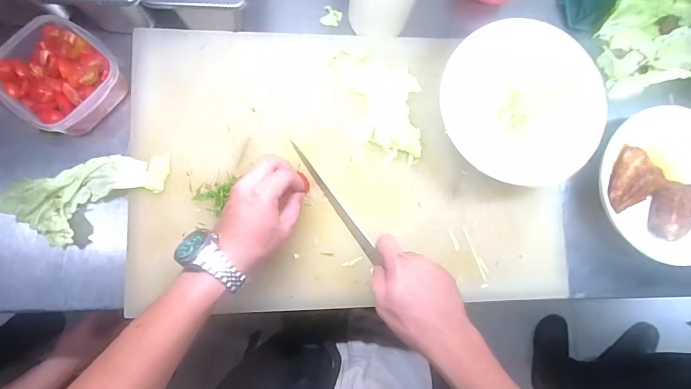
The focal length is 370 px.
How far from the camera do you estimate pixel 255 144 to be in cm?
46.5

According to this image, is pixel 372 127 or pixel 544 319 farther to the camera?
pixel 544 319

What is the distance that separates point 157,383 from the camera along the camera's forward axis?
12.89 inches

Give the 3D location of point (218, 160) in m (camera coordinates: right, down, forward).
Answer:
(-0.156, -0.042, 0.459)

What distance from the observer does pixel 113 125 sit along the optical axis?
0.47 metres

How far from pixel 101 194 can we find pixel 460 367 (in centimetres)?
43.1

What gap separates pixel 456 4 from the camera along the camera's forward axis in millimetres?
568

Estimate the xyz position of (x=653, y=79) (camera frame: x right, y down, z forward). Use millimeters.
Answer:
(445, -166, 537)

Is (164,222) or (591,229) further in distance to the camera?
(591,229)

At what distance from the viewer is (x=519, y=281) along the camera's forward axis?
0.48 meters

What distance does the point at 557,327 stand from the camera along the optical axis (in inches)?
55.37

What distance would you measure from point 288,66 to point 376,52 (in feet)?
0.38

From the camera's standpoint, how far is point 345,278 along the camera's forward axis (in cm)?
45.4

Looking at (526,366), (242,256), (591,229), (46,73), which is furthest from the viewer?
(526,366)

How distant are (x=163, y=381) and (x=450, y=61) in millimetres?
454

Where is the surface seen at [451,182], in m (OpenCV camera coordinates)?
(0.138, -0.016, 0.486)

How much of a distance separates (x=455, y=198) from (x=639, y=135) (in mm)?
296

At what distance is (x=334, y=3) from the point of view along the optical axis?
0.53 metres

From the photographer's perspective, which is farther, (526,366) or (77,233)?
(526,366)

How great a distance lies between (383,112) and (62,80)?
1.241 ft

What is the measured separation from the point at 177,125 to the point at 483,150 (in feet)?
1.24

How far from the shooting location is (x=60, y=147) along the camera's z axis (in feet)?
1.51

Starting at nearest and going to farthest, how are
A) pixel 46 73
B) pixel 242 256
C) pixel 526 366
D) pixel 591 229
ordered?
1. pixel 242 256
2. pixel 46 73
3. pixel 591 229
4. pixel 526 366
